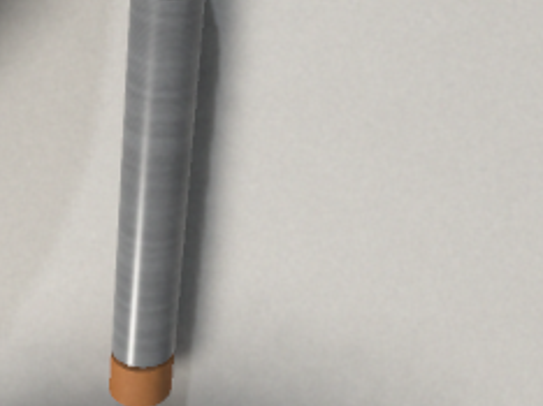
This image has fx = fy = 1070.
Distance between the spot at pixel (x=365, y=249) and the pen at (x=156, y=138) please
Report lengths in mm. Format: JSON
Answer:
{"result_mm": 36}
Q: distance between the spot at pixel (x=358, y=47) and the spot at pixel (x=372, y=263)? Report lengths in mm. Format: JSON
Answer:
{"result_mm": 35}
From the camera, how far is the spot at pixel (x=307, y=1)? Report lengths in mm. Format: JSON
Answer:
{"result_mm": 139}
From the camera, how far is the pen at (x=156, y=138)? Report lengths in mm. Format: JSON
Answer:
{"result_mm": 142}
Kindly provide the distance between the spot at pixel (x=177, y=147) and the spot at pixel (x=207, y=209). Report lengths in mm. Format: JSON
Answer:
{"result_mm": 17}
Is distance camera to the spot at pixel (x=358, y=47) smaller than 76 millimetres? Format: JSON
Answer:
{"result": false}
